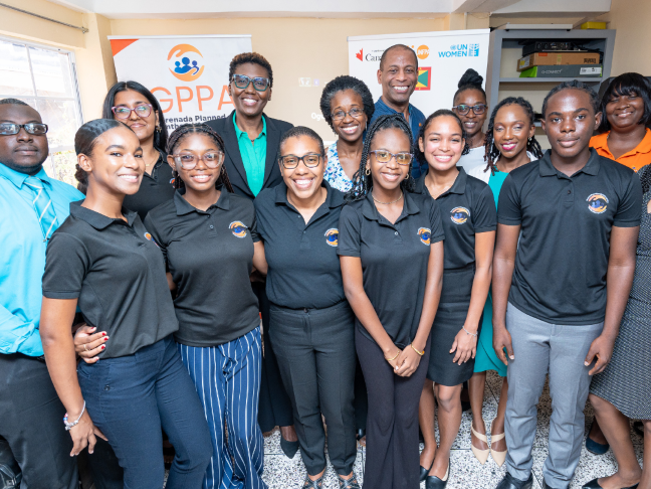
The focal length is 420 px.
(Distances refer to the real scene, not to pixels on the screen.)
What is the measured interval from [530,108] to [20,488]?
9.36 ft

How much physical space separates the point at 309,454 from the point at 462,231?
1.30 m

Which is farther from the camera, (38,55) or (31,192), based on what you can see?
(38,55)

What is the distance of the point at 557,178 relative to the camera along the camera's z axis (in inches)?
66.6

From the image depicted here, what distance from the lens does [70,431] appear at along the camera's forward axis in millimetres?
1534

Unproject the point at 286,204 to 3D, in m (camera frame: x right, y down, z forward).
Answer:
(-0.16, -0.17, 1.81)

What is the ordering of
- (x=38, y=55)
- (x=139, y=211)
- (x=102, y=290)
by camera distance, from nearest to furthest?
(x=102, y=290), (x=139, y=211), (x=38, y=55)

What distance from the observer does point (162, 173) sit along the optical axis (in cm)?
214

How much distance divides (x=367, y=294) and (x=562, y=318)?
2.79ft

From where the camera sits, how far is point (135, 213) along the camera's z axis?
5.51 feet

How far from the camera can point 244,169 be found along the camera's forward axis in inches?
89.0

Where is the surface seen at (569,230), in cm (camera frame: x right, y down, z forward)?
(100, -6, 164)

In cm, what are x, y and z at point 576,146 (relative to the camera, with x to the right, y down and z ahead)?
(102, -40, 162)

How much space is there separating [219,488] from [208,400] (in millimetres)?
456

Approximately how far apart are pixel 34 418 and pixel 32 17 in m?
3.79

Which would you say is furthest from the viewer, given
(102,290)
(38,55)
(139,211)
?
(38,55)

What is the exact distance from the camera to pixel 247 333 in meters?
1.85

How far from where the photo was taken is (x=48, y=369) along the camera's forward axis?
153cm

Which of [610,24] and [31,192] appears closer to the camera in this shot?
[31,192]

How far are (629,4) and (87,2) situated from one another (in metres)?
5.54

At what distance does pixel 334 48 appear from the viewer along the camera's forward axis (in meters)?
4.84

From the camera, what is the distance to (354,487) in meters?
2.05

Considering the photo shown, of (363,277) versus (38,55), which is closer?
(363,277)
